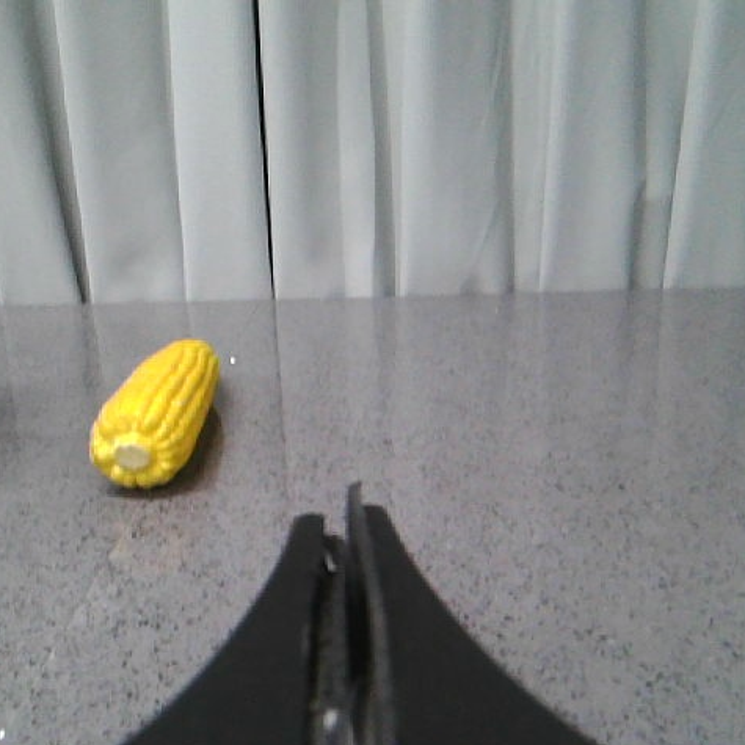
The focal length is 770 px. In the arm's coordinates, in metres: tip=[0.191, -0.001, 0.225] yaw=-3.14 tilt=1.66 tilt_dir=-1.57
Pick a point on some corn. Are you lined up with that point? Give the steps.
Corn: at (156, 411)
Spot straight below the gripper: below the image
Offset right in the image ≈ -0.097 m
Offset up in the image ≈ 0.257 m
Image right, in the arm's axes = (cos(yaw), sin(yaw)) = (cos(-3.14), sin(-3.14)) = (-1.000, -0.002)
Image up, in the arm's axes = (-sin(yaw), cos(yaw)) = (0.002, -1.000)
Move = offset right × image right + offset up × image up = -0.097 × (-1.000, -0.002) + 0.257 × (0.002, -1.000) = (0.098, -0.257) m
Target = tip + move = (0.191, -0.001) + (0.098, -0.257) = (0.289, -0.258) m
Length of the move = √(0.098² + (-0.257)²) = 0.275 m
Lined up (within 0.02 m)? 0.275 ≥ 0.02, so no
